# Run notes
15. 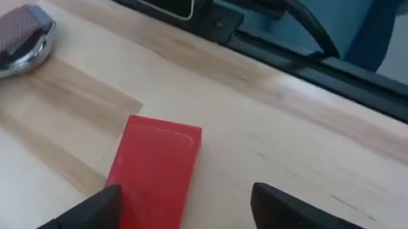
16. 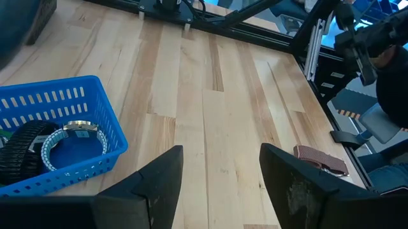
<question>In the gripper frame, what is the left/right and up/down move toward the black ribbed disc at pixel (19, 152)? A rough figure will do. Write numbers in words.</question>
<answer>Eighteen centimetres left, four centimetres down.</answer>
